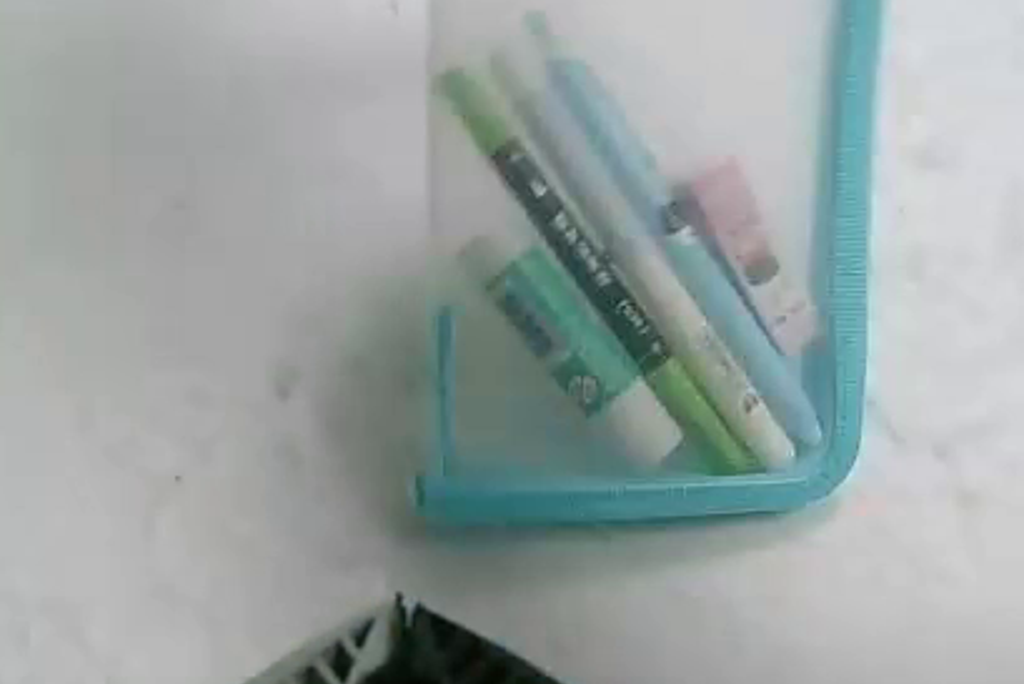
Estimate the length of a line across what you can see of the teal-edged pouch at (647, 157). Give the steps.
True size ≈ 14.3 cm
Edges: (430, 152), (868, 164)
Size in pixels = √((868 - 430)² + (164 - 152)²) = 438 px
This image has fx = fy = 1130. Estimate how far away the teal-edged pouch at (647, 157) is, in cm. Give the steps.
Depth = focal length × true size / size in pixels = 1130 × 14.3 / 438 = 36.9 cm
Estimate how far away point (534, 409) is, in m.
0.346
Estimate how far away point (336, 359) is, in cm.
37.4
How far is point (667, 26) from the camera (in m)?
0.397
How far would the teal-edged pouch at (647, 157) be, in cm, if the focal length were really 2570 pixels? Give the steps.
Depth = focal length × true size / size in pixels = 2570 × 14.3 / 438 = 83.9 cm
